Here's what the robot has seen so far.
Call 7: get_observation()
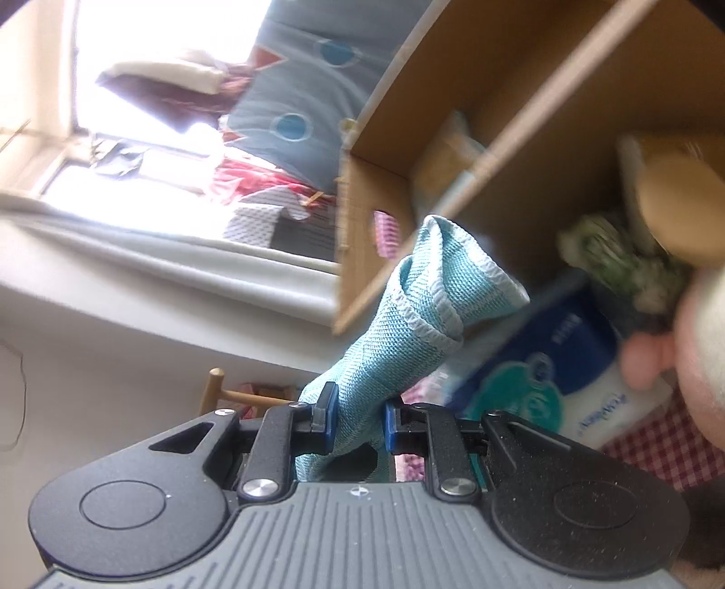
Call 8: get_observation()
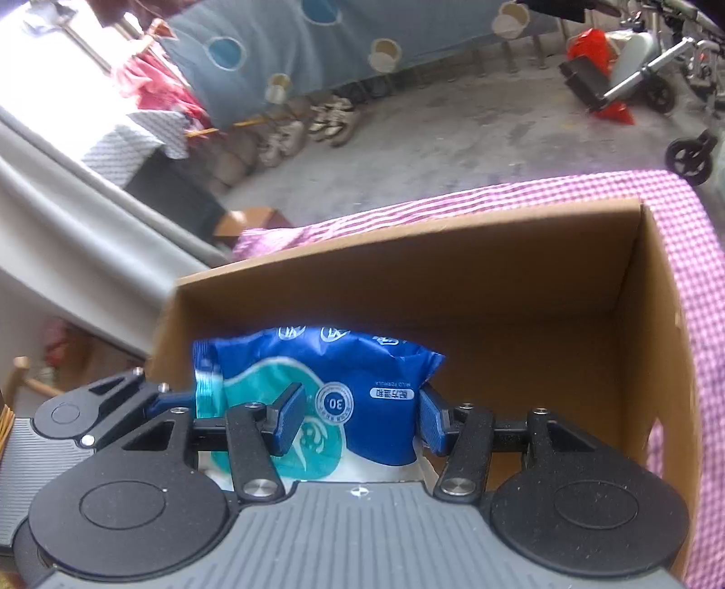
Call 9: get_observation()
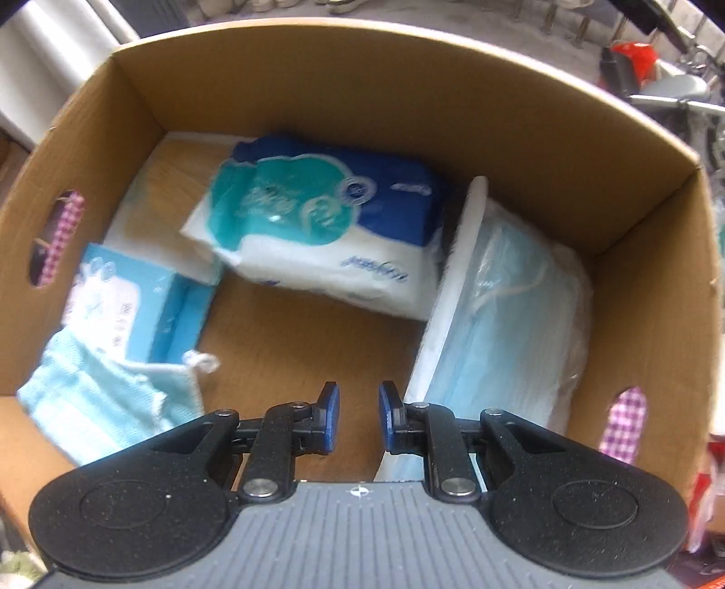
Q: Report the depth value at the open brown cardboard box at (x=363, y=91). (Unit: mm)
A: Somewhere near 144 mm.
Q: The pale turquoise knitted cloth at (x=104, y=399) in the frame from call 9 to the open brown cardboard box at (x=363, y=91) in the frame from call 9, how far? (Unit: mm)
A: 237 mm or so.
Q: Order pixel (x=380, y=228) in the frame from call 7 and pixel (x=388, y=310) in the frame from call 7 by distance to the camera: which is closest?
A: Pixel (x=388, y=310) in the frame from call 7 is nearer the lens.
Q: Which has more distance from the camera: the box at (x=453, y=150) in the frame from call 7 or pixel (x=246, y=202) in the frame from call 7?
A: Pixel (x=246, y=202) in the frame from call 7 is the farther one.
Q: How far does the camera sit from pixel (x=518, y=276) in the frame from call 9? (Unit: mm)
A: The depth is 172 mm.
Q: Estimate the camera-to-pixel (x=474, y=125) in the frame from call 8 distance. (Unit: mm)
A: It's roughly 1047 mm from the lens.
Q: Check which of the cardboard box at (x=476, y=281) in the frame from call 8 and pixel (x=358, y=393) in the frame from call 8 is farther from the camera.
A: The cardboard box at (x=476, y=281) in the frame from call 8 is further away.
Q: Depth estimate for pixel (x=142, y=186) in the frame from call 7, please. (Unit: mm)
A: Close to 1904 mm.
